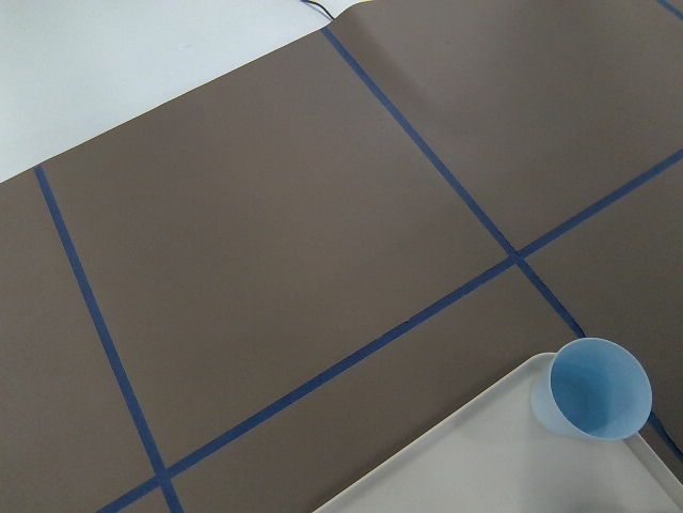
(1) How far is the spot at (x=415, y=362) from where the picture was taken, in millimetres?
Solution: 475 millimetres.
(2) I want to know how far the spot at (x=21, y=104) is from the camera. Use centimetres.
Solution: 77.1 centimetres.
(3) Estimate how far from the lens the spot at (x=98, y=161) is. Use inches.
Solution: 23.2 inches.
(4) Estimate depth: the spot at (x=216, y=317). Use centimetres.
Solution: 50.4 centimetres.
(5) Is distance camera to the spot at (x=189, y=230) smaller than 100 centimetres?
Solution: Yes.
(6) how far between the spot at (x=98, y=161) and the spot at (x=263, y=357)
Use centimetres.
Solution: 31.7 centimetres.
